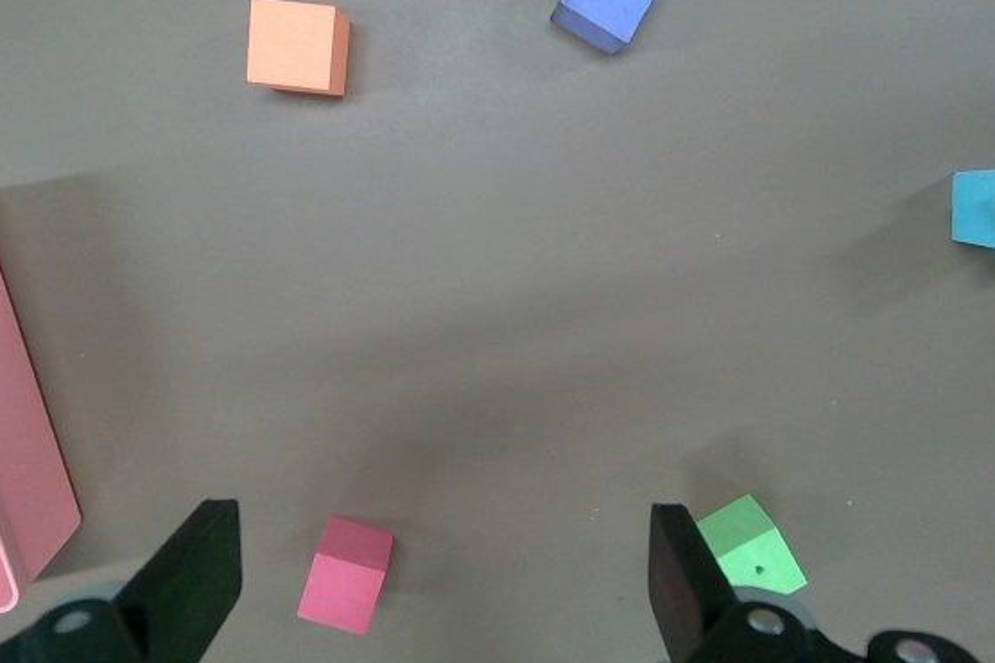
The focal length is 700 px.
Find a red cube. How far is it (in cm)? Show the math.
Location: (346, 576)
Opposite edges: (313, 565), (383, 586)
Apparent size = √((383 − 313)² + (586 − 565)²) = 73 px
Actual size ≈ 5.9 cm
Depth = focal length × actual size / apparent size = 700 × 5.9 / 73 = 56.6 cm
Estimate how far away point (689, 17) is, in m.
0.561
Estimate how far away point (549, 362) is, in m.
0.599
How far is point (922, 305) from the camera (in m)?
0.603
